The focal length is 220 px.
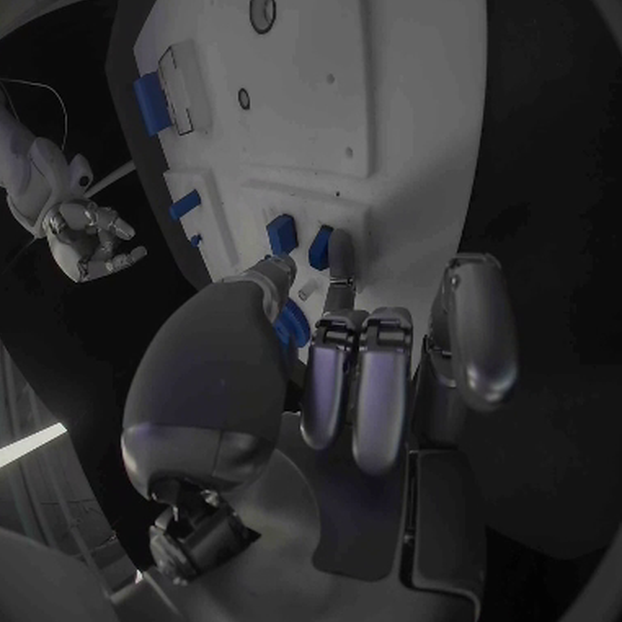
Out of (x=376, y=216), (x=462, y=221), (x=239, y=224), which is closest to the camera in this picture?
(x=462, y=221)

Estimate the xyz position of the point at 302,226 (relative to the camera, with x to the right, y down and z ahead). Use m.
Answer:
(-0.006, -0.049, 0.155)

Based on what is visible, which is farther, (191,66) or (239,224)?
(239,224)

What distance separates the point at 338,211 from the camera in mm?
128

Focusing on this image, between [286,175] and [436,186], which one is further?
[286,175]

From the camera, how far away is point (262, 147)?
13.6 centimetres

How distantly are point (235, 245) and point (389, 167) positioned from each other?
0.691 feet

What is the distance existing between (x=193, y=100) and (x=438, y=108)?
190mm

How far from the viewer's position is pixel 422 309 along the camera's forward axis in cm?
13.6

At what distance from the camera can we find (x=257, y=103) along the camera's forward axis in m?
0.12

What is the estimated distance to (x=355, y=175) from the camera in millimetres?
107

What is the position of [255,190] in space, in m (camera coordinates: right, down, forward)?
(-0.045, -0.079, 0.167)

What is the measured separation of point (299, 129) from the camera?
4.34 inches

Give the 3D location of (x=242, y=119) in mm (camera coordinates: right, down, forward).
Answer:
(-48, -109, 131)

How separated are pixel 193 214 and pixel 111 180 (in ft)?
3.95

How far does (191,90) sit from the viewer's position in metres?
0.14

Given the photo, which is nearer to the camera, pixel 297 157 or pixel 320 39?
pixel 320 39

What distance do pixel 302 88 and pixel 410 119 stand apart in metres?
0.06

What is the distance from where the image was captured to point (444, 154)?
0.261 feet

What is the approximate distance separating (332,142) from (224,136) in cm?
12.0

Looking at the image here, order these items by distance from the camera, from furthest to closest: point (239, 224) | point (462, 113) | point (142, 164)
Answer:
point (142, 164) → point (239, 224) → point (462, 113)

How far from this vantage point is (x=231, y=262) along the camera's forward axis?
274 mm

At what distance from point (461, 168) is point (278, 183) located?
0.409ft
